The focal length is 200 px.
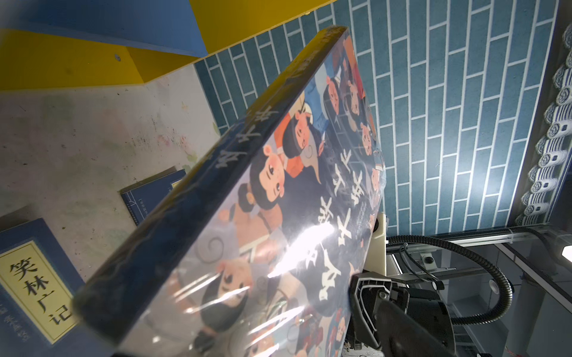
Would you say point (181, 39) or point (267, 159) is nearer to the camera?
point (267, 159)

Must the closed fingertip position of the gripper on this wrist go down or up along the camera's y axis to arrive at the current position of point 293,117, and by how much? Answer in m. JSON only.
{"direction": "up", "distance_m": 0.088}

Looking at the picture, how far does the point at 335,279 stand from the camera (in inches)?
5.80

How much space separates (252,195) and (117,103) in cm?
36.5

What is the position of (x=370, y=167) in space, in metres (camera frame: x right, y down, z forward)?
(0.102, -0.028, 0.222)

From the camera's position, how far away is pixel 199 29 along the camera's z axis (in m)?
0.31

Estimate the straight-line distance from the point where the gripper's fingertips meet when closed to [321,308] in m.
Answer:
0.05

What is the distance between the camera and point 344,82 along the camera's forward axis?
161mm

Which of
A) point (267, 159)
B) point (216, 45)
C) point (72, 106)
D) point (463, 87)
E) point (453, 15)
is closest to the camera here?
point (267, 159)

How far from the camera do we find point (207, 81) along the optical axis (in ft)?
2.01

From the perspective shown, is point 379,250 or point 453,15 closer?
point 379,250

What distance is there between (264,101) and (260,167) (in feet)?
0.14

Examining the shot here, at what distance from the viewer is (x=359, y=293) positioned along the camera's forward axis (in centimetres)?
18.1

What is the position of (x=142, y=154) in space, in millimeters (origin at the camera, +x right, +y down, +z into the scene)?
(-233, -65, 344)

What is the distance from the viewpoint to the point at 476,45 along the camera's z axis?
474 mm

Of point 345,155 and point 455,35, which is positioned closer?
point 345,155

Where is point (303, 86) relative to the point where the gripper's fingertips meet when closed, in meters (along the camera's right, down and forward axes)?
(0.015, -0.107, 0.017)

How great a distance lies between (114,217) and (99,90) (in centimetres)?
17.7

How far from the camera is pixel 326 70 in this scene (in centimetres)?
13.4

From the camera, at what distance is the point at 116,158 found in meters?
0.30

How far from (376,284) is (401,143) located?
20.59 inches

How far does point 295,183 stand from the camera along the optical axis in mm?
105

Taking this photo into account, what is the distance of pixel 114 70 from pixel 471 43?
742 mm

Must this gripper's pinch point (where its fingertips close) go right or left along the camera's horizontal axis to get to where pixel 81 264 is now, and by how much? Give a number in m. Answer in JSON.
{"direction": "left", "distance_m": 0.233}

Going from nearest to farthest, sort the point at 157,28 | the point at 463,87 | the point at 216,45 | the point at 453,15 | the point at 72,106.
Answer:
the point at 157,28, the point at 72,106, the point at 216,45, the point at 453,15, the point at 463,87

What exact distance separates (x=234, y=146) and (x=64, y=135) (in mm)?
294

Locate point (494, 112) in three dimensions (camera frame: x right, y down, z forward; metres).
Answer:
(0.565, -0.202, 0.525)
